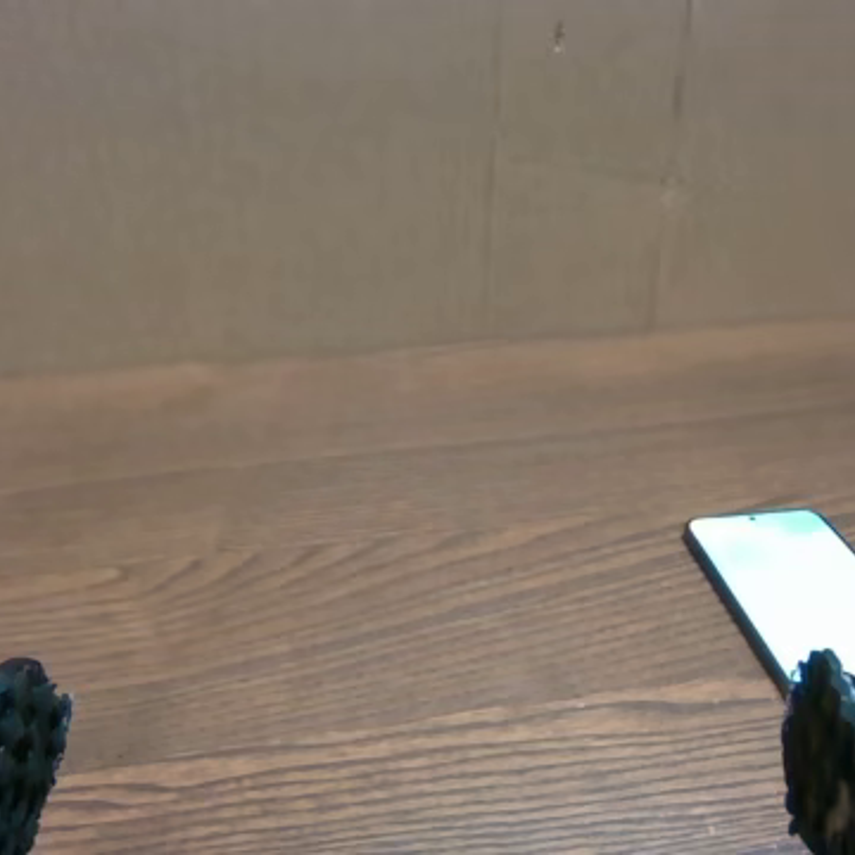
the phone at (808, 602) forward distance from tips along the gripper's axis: 211 mm.
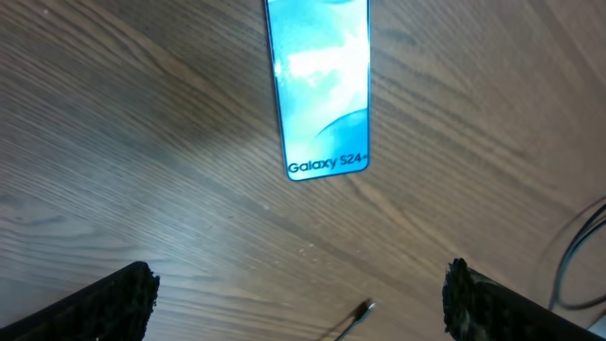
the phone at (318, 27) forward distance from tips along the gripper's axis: 173 mm.
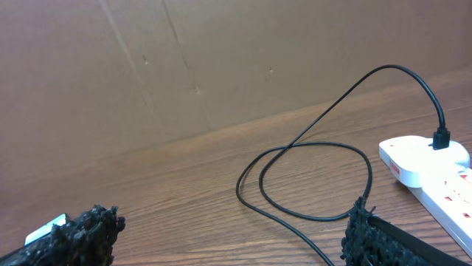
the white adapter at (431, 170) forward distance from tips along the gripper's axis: 149 mm.
